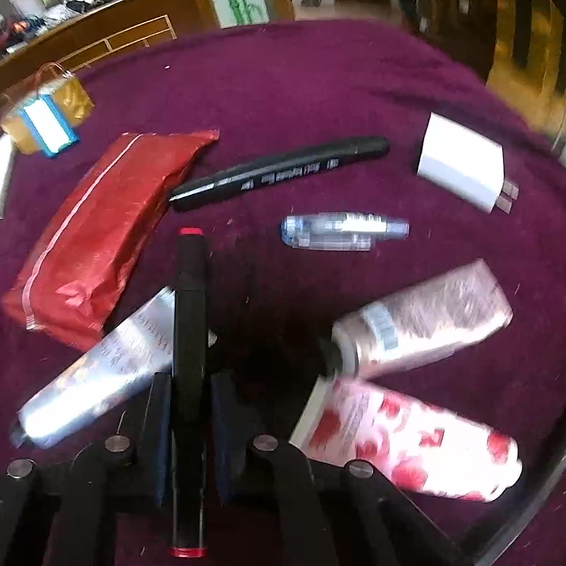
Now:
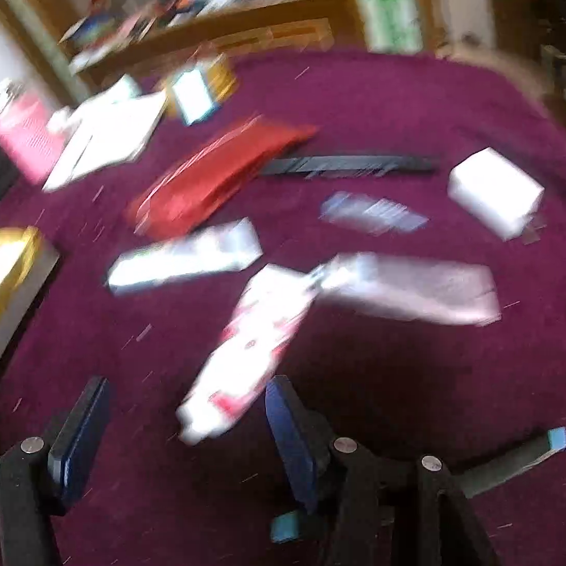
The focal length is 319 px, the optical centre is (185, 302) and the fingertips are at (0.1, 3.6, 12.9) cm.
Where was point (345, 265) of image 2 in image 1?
[363, 339]
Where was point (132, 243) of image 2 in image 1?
[32, 355]
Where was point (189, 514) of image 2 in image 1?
out of view
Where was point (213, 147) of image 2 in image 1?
[92, 190]
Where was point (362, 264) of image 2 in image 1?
[380, 329]
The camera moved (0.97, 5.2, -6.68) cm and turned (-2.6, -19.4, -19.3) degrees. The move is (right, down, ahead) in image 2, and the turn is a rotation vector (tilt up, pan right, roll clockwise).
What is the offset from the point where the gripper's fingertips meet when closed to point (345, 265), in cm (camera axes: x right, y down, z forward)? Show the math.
Match in image 1: (363, 339)
Lens distortion: large, but it mostly cancels out here
With the camera's turn undone = (363, 339) rotated by (2.6, 19.4, 19.3) degrees = (510, 428)
Shift in x = 510 - 345 = 165 px
Pixels from centre = 510 - 185 = 325 px
Depth = (focal length * move right - pixels from centre * move ahead) / shift = (319 * 0.97 - 325 * (-6.68)) / 165 = (309.43 - (-2171)) / 165 = 2480.43 / 165 = 15.0 cm
Right of the camera ≈ 8.4 cm
Down from the camera ≈ -1.9 cm
Offset = (right, down, depth) - fingertips = (8.4, -1.9, 15.0) - (0.1, 3.6, 12.9) = (8.3, -5.5, 2.1) cm
If I closed now, would that point be between the fingertips? no
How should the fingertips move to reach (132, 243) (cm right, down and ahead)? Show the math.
Match in image 1: (32, 355)
Lens distortion: large, but it mostly cancels out here
With the camera's turn undone = (32, 355) rotated by (2.6, 19.4, 19.3) degrees = (143, 305)
Shift in y = 305 - 243 = 62 px
Pixels from centre = 305 - 302 = 3 px
Depth = (focal length * move down - pixels from centre * move ahead) / shift = (319 * 5.2 - 3 * (-6.68)) / 62 = (1658.8 - (-20.04)) / 62 = 1678.84 / 62 = 27.1 cm
Right of the camera = (x - centre x) * depth / focal length = (132 - 185) * 27.1 / 319 = -4.5 cm
Down from the camera = (y - centre y) * depth / focal length = (243 - 302) * 27.1 / 319 = -5.0 cm
Offset = (right, down, depth) - fingertips = (-4.5, -5.0, 27.1) - (0.1, 3.6, 12.9) = (-4.6, -8.6, 14.2) cm
If I closed now, would that point be between the fingertips? no
